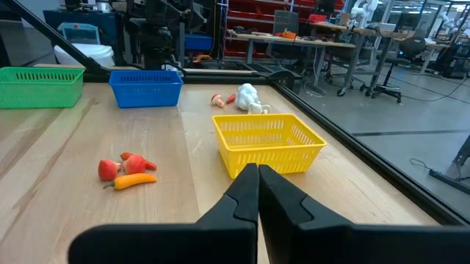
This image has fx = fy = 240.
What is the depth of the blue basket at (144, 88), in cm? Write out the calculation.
True size: about 13.6 cm
Edges: (112, 89), (180, 89)
Size in pixels = 180 - 112 = 68 px
Depth = focal length * true size / size in pixels = 240 * 13.6 / 68 = 48.0 cm
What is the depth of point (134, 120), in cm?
47.0
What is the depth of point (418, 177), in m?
1.836
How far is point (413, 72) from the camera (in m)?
5.298
